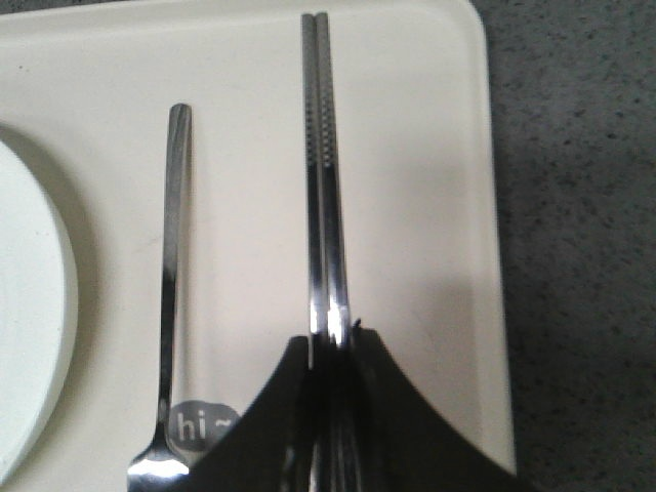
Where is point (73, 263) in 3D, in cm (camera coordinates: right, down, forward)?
(-10.3, 1.2, 20.9)

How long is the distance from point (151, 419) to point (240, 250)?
7.5cm

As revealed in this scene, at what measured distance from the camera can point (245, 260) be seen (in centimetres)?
20.8

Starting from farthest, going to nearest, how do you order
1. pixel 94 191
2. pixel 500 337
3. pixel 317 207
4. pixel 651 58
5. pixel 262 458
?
pixel 94 191, pixel 651 58, pixel 500 337, pixel 317 207, pixel 262 458

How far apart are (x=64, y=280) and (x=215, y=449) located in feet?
0.514

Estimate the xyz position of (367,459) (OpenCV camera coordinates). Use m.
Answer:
(0.006, 0.030, 0.067)

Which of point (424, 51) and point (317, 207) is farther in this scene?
point (424, 51)

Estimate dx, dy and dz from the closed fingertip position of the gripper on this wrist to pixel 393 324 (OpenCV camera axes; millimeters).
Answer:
(23, 2, 76)

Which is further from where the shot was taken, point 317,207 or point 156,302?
point 156,302

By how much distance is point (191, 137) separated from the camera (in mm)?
224

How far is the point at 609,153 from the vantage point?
192mm

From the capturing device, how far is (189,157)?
0.728 feet

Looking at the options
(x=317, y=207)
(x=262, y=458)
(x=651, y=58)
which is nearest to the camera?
(x=262, y=458)

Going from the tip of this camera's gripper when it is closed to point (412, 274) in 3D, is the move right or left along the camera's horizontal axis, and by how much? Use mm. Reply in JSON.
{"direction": "right", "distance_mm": 31}

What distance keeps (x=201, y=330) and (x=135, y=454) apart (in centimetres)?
5.3

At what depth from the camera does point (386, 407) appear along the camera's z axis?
0.081 meters

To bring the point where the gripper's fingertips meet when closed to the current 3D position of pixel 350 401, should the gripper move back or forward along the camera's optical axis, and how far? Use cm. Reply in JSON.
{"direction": "back", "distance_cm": 2.3}

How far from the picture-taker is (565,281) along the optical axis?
18.6 cm

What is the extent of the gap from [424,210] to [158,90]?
132 mm

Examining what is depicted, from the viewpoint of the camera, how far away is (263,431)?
7.6cm

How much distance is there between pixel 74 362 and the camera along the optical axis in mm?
212

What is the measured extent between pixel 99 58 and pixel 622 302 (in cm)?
24.4

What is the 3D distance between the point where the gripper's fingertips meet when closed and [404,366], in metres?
0.078

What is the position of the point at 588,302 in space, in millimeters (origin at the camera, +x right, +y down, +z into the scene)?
(95, 25, 183)

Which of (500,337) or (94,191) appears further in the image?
(94,191)

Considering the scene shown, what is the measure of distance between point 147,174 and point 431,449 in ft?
0.618

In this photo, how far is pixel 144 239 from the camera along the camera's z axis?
218mm
